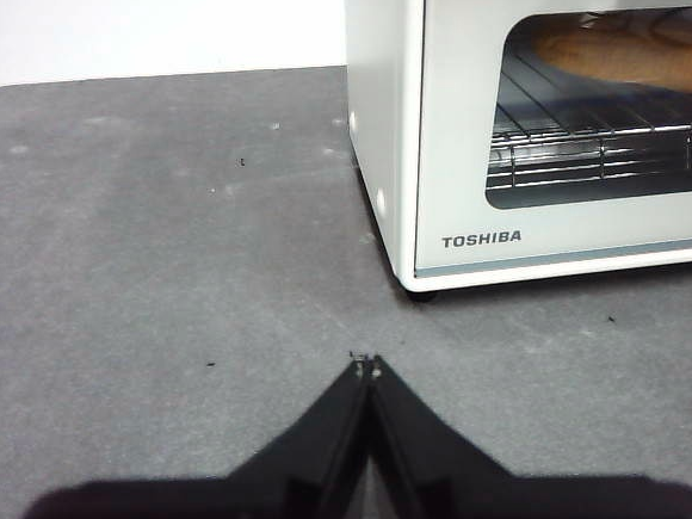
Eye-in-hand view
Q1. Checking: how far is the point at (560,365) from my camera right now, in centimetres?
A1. 26.7 cm

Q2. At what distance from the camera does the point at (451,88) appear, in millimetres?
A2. 224 mm

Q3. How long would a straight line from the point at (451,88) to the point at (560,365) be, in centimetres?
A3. 14.5 cm

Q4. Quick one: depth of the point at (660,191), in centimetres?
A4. 26.6 cm

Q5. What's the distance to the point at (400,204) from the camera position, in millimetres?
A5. 257 mm

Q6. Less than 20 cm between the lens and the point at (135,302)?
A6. nope

